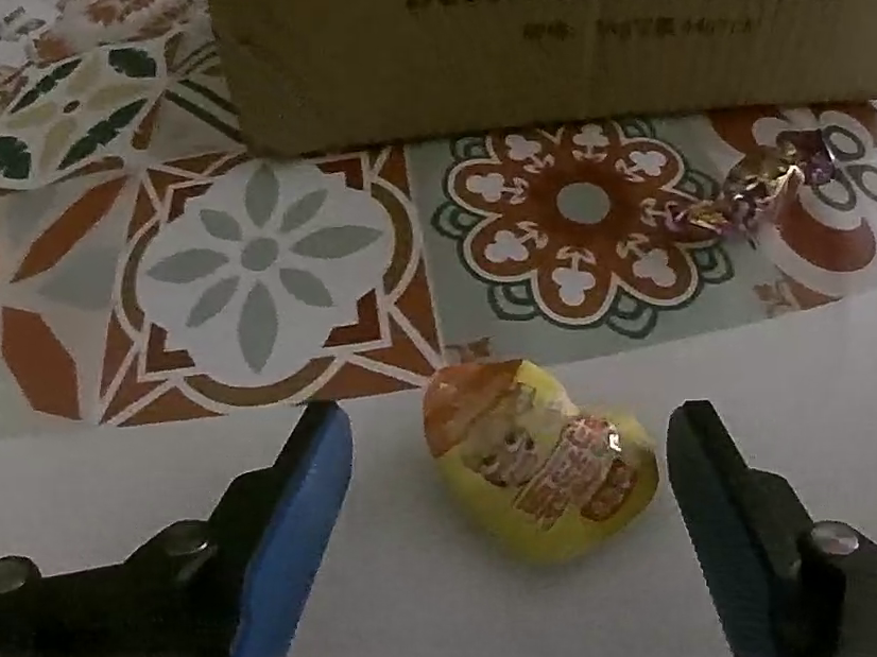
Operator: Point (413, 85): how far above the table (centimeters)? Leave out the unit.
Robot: 2.5
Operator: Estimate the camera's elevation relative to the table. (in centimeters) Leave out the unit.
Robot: 12.9
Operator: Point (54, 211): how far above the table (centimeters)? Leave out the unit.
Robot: 0.0
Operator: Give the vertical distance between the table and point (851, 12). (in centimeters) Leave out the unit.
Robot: 4.4
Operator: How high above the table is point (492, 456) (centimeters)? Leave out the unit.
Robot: 1.6
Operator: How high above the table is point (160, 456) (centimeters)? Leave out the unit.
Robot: 0.0
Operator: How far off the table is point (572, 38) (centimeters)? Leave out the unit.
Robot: 3.6
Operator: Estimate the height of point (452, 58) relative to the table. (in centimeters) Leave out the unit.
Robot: 3.3
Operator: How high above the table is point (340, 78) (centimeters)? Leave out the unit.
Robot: 3.1
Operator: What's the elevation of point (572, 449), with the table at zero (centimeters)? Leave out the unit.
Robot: 1.9
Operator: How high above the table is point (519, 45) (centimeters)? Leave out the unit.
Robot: 3.5
